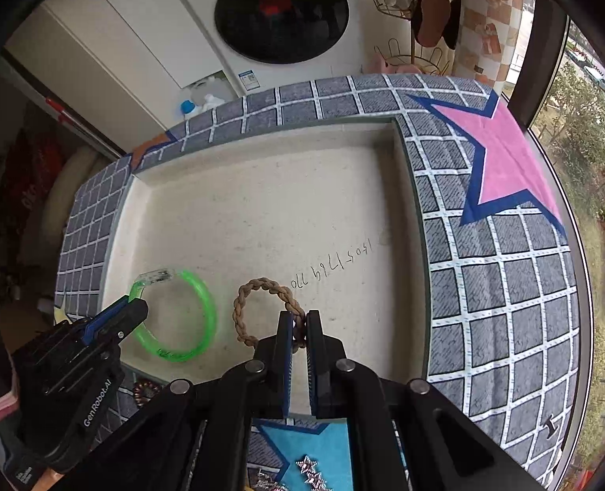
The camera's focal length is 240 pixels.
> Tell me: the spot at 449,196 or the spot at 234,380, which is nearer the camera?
the spot at 234,380
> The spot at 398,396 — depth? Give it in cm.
6.3 centimetres
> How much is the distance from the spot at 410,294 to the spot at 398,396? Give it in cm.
9.4 centimetres
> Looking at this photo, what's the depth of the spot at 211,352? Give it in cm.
16.9 centimetres
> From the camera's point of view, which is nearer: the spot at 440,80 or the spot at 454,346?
the spot at 454,346
